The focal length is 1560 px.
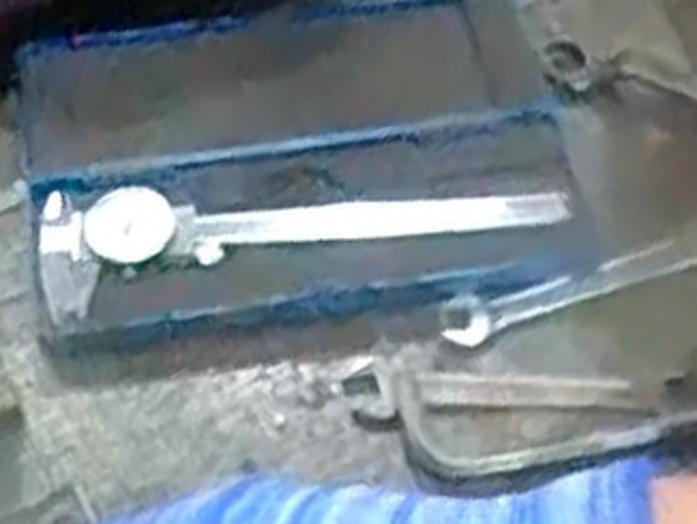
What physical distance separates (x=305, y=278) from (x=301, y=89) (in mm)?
134

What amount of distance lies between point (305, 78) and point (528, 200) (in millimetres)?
144

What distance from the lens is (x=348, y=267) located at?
2.205 ft

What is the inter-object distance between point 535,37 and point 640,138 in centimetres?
7.6

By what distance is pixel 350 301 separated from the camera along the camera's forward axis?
663 mm

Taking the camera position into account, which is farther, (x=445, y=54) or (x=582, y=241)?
(x=445, y=54)

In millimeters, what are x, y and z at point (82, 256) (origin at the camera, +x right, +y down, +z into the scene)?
(-115, -2, 678)

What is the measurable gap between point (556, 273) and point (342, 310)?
3.84 inches

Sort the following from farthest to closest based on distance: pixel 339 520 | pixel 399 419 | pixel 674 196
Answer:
pixel 674 196 > pixel 399 419 > pixel 339 520

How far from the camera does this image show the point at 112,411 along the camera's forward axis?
0.652 meters

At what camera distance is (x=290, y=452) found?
0.641 m

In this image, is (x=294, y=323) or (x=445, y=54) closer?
(x=294, y=323)

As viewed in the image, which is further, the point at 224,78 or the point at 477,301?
the point at 224,78

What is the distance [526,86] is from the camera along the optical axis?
74.9 cm

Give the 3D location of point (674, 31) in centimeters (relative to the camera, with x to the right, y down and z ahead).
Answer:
(16.2, -11.5, 76.7)

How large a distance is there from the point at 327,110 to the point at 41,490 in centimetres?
36.6

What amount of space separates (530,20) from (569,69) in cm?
4.7

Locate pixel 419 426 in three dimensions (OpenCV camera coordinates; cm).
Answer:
(2.9, 6.7, 64.2)

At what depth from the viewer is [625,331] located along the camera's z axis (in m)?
0.689

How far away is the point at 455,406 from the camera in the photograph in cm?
65.2

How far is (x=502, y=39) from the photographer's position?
2.505 ft

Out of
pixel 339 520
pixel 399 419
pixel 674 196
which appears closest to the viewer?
pixel 339 520

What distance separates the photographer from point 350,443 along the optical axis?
2.108 feet
